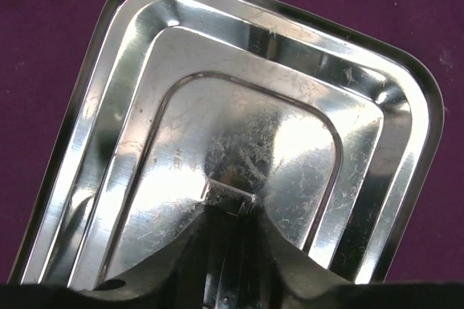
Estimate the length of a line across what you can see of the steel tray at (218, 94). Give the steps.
Actual span ≈ 17.3 cm
Edge pixels: (67, 113), (404, 226)
Span in pixels = √((404 - 67)² + (226 - 113)²) = 355 px
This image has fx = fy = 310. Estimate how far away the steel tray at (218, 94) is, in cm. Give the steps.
Distance = focal length · actual span / span in pixels = 310 · 17.3 / 355 = 15.1 cm
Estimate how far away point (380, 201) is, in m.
0.15
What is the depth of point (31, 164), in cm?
15.1
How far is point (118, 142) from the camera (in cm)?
15.1
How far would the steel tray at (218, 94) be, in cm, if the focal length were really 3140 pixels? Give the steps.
Distance = focal length · actual span / span in pixels = 3140 · 17.3 / 355 = 153.0 cm
